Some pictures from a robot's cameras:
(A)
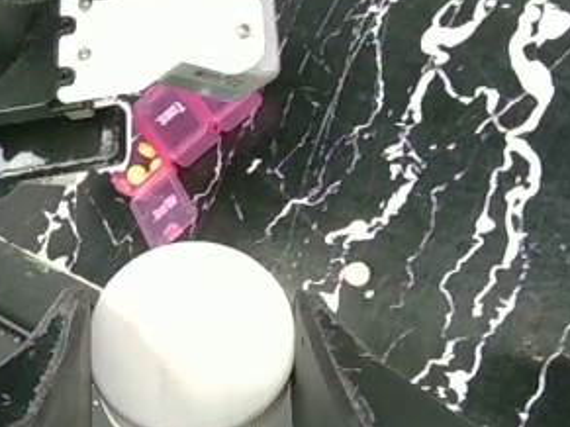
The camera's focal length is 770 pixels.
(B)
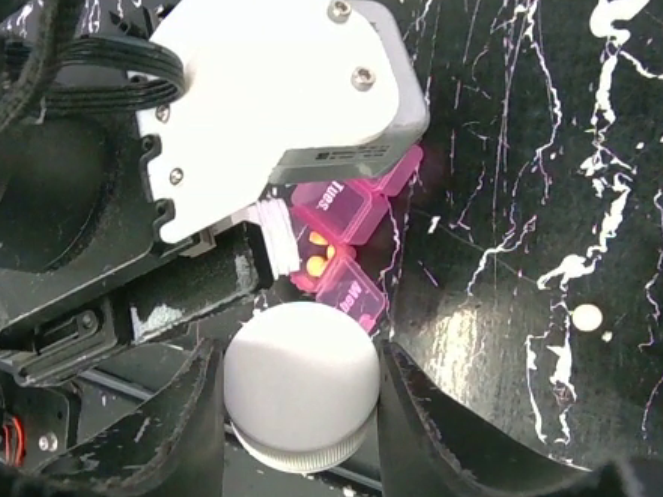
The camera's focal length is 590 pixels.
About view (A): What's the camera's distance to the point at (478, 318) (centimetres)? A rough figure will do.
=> Roughly 34 centimetres
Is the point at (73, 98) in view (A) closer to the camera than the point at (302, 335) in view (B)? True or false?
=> False
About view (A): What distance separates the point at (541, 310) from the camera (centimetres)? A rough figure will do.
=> Roughly 34 centimetres
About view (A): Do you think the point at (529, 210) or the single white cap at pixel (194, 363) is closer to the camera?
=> The single white cap at pixel (194, 363)
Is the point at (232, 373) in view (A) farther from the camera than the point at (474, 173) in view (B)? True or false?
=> False
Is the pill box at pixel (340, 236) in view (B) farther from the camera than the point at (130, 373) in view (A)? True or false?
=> True
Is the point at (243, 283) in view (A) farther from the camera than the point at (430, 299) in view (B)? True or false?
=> False
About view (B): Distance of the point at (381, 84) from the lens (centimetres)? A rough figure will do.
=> Roughly 14 centimetres
